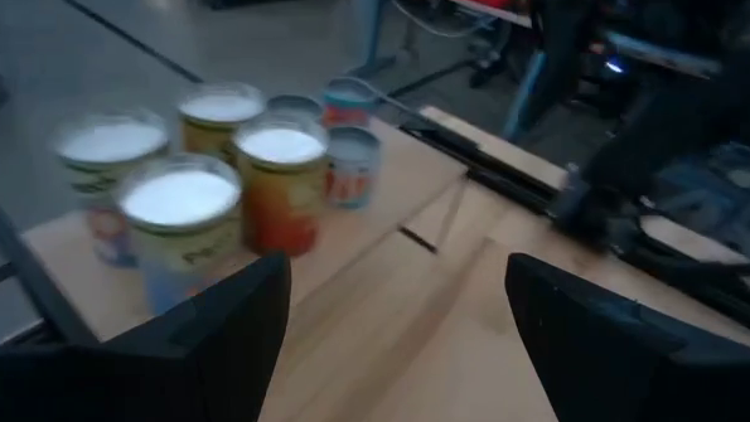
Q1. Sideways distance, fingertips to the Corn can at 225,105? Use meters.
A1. left 0.126

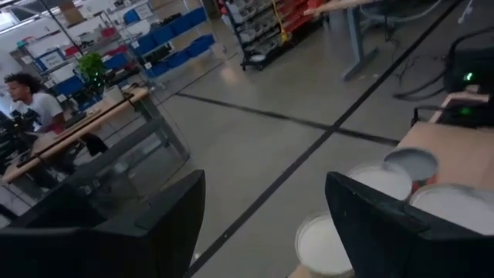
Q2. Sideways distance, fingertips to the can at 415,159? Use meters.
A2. right 0.211

